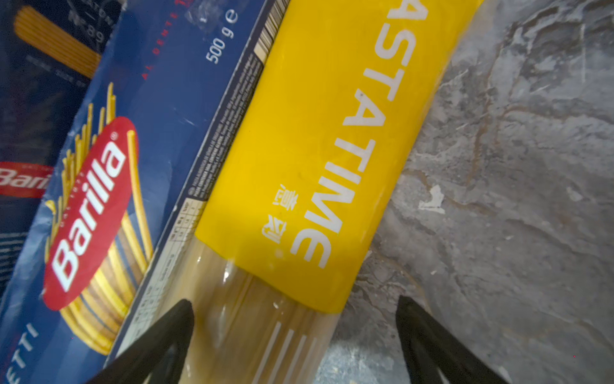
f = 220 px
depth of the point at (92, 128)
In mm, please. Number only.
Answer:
98
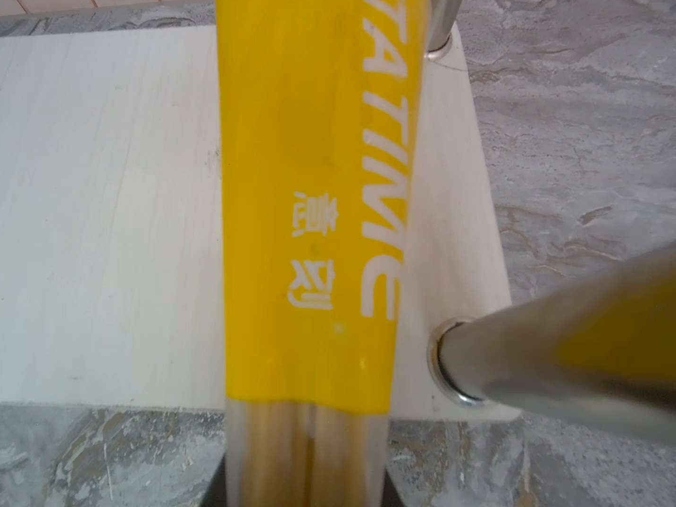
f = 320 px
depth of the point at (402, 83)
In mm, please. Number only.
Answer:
92
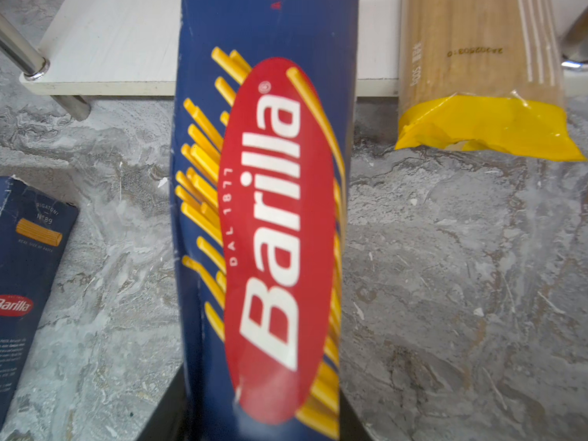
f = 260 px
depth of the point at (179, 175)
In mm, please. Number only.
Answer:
84
